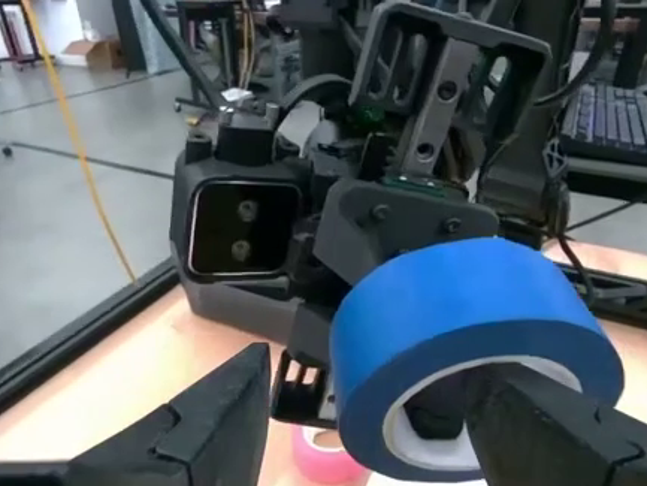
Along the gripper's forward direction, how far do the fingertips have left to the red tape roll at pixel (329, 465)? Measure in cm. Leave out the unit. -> 19.2
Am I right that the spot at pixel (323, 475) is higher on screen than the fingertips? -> no
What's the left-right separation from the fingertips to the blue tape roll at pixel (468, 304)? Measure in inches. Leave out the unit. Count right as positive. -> 0.7
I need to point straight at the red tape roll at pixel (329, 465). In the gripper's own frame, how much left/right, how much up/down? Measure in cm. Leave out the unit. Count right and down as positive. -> (-0.2, 20.1)
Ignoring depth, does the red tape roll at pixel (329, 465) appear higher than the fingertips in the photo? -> no
